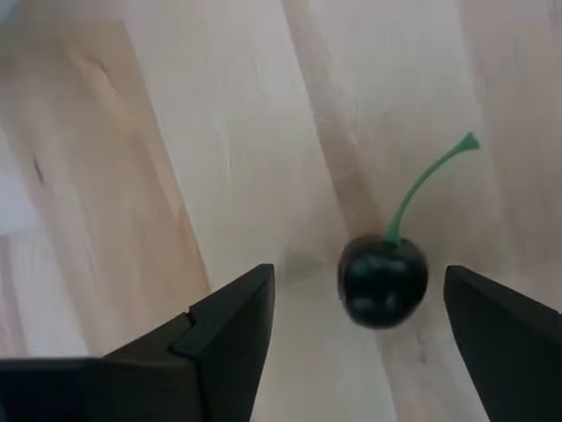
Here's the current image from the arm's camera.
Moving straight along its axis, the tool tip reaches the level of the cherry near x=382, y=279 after 6 mm.
